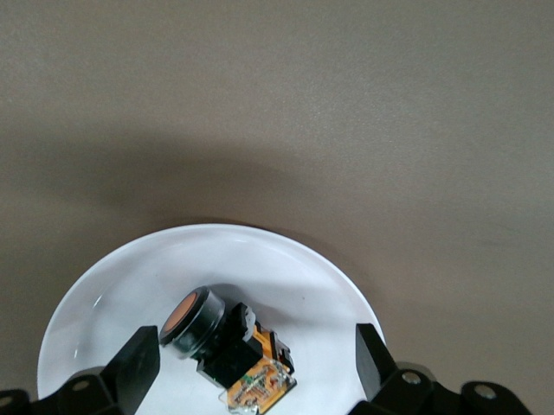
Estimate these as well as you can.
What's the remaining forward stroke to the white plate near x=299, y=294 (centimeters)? 2.4 cm
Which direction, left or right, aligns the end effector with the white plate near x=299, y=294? right
